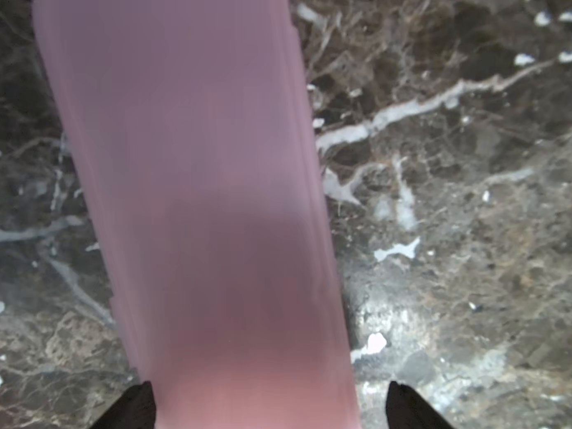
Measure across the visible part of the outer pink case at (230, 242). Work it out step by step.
Actual size ≈ 8.6 cm
Edges: (106, 263), (328, 226)
Size in the image = sqrt((328 - 106)^2 + (263 - 226)^2) = 225 px
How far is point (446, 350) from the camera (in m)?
0.12
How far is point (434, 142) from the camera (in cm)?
10.2
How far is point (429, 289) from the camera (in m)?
0.11
